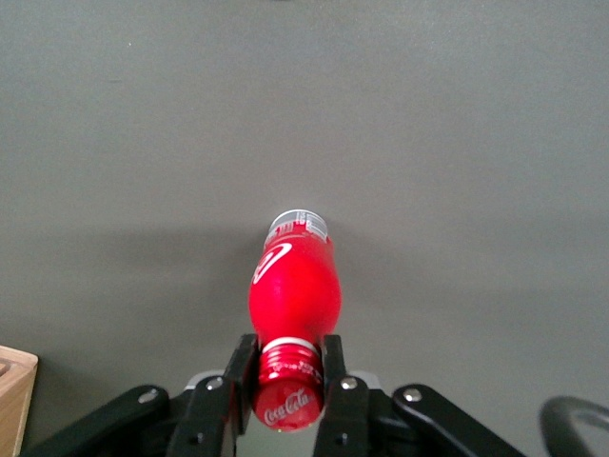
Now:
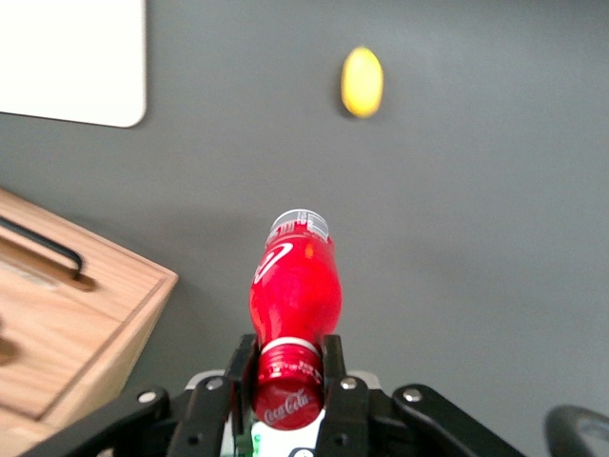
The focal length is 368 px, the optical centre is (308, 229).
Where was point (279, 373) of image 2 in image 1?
moved
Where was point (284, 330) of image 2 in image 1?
moved
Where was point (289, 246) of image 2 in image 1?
moved
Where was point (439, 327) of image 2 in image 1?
[532, 370]
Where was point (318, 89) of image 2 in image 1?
out of view
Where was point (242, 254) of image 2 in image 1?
[139, 298]
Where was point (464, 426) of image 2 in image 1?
on the gripper
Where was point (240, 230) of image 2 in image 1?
[124, 255]
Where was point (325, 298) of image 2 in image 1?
moved
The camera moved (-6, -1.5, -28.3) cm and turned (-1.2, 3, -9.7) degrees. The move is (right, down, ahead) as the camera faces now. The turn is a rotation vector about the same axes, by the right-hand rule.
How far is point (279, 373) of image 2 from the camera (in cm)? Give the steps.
Match in image 1: it moved, so can't triangulate
Depth ≈ 12.7 cm
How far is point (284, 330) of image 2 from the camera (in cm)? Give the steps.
Match in image 1: it moved, so can't triangulate
Depth ≈ 14.8 cm
